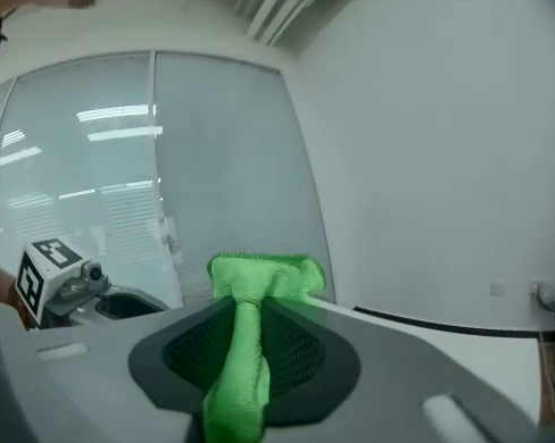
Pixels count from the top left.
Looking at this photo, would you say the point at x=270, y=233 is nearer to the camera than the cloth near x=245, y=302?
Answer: No.
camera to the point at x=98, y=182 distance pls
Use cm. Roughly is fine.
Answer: 53cm, roughly.
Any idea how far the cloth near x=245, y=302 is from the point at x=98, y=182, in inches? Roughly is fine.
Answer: 37in or so.
